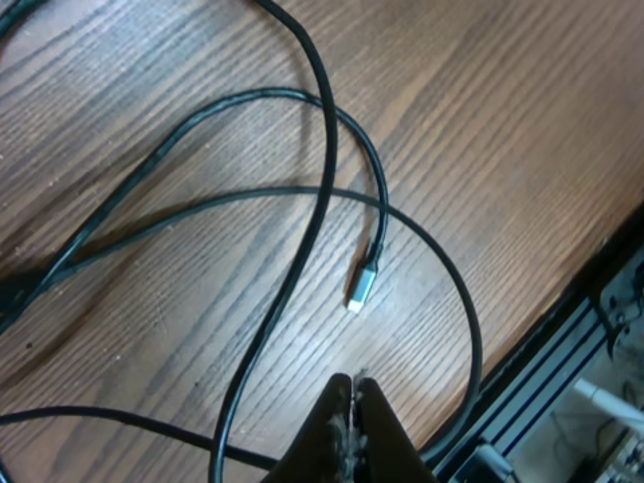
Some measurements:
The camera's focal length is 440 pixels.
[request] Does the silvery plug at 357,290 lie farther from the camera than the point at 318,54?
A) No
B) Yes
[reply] B)
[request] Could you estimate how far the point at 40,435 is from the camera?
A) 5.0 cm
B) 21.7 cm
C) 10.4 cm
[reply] B)
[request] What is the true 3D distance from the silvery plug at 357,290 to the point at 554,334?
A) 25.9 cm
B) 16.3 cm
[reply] B)
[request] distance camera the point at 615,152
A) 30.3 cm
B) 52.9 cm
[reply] A)
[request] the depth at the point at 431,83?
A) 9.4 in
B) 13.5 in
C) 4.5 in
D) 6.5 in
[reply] A)
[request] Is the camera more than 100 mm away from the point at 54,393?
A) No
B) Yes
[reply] B)
